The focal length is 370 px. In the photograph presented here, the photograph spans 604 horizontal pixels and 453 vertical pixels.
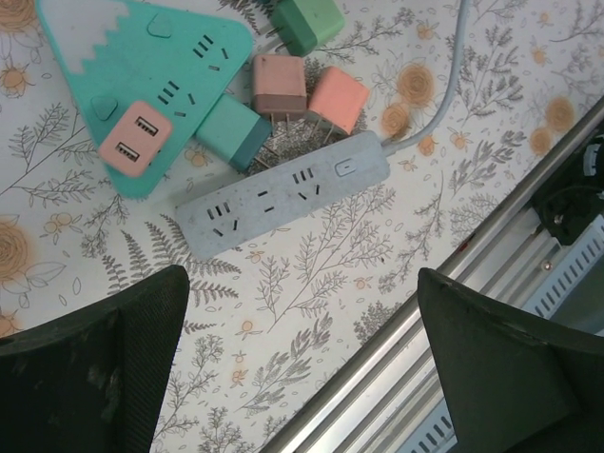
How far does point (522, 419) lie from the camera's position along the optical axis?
77 mm

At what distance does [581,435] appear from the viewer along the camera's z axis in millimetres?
64

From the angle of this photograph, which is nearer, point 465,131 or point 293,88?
point 293,88

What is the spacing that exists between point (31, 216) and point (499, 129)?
424 millimetres

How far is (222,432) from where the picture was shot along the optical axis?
0.305 metres

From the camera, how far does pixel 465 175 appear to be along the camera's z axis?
1.215ft

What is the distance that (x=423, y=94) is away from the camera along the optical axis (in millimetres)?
354

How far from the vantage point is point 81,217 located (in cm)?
27.1

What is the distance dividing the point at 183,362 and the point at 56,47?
0.235 meters

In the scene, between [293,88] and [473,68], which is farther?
[473,68]

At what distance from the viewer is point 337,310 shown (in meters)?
0.333

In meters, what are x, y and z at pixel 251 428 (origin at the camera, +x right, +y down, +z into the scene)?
(-0.043, 0.171, 0.312)

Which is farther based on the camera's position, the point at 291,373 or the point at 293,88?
the point at 291,373

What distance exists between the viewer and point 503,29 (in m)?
0.380

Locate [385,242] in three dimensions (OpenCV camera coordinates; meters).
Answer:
(0.077, 0.015, 0.346)

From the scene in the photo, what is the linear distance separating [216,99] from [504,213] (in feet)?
1.008

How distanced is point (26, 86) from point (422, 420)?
43.8cm

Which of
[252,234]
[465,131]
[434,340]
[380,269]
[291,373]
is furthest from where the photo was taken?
[465,131]

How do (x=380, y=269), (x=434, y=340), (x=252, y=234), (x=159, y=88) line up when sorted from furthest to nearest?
(x=380, y=269), (x=252, y=234), (x=159, y=88), (x=434, y=340)

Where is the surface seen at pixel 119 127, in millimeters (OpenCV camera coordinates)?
(-101, -55, 204)

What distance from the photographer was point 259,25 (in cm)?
30.6

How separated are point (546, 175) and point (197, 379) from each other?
1.321 ft

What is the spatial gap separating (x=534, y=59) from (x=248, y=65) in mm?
306
